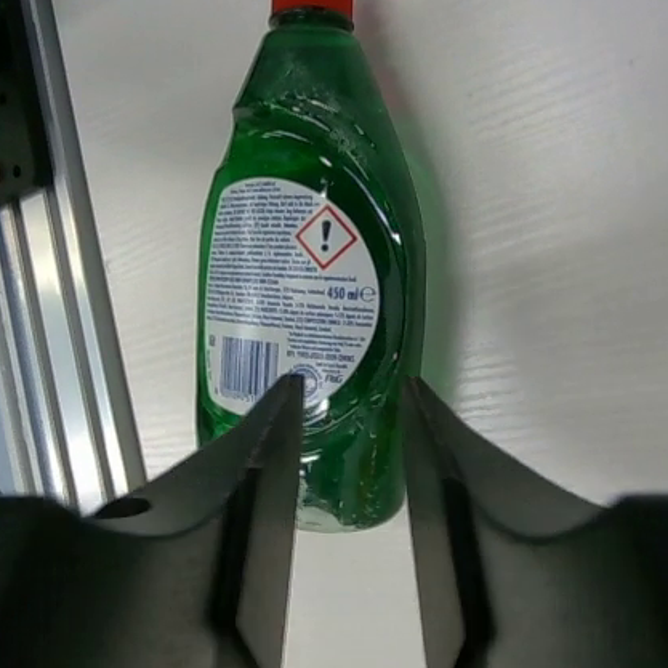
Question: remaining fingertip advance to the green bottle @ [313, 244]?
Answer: 7.0 cm

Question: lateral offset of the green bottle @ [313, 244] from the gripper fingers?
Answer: left by 1.3 cm

